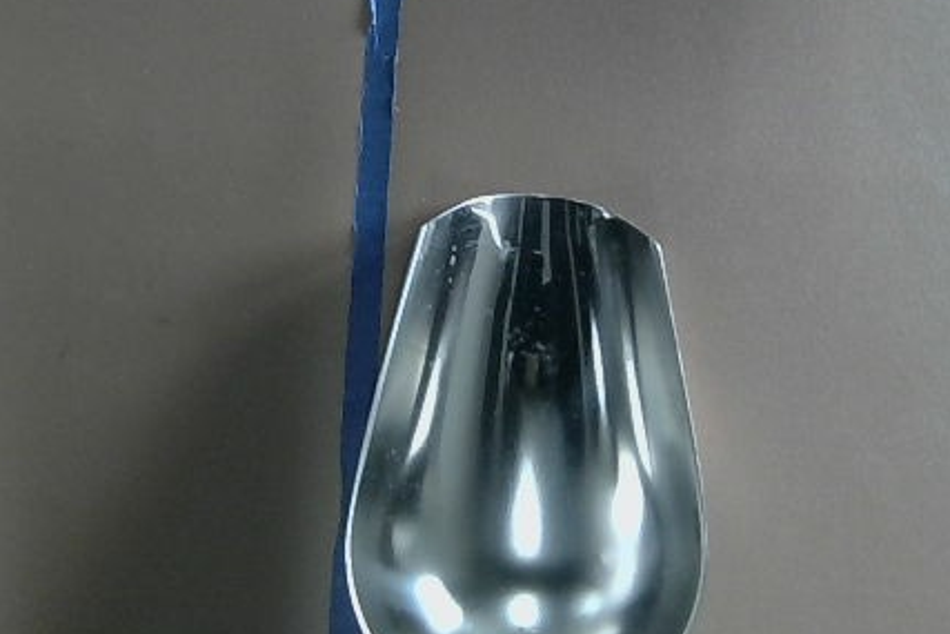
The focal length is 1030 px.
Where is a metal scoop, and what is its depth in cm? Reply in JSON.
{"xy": [528, 497], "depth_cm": 29.8}
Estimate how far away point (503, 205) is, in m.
0.311
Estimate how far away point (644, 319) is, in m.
0.306
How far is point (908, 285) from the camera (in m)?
0.317
